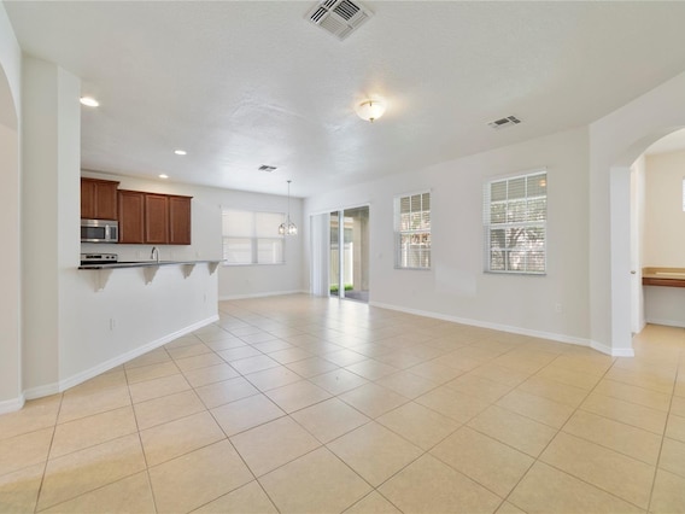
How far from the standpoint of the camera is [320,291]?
881cm

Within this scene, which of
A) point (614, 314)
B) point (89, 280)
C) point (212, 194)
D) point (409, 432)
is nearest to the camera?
point (409, 432)

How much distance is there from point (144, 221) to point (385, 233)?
5.15m

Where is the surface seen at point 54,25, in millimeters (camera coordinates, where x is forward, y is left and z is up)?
(2221, 2088, 1675)

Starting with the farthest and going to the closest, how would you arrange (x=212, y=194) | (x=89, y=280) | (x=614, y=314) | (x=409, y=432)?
1. (x=212, y=194)
2. (x=614, y=314)
3. (x=89, y=280)
4. (x=409, y=432)

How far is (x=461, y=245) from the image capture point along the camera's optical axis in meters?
5.23

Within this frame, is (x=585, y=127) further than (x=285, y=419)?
Yes

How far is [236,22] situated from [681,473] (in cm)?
387

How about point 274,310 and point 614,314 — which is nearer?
point 614,314

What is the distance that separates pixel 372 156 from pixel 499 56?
2811mm

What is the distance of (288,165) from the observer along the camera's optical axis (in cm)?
568

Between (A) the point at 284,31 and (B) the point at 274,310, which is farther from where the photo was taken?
(B) the point at 274,310

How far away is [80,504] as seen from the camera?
1464mm

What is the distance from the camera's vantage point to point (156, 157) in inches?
207

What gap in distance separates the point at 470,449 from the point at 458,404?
0.57 meters

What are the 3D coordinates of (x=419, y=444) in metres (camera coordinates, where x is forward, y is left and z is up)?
(1.91, -0.49, -1.19)

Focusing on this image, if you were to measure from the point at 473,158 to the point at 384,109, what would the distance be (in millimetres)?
2414

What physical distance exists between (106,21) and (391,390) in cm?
357

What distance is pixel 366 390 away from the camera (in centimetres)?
268

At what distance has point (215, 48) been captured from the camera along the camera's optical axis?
2.39m

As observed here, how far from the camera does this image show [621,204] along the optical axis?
11.7ft

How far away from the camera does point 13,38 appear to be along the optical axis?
2.27m

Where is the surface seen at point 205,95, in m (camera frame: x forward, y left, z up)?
(3.13, 1.41, 1.65)
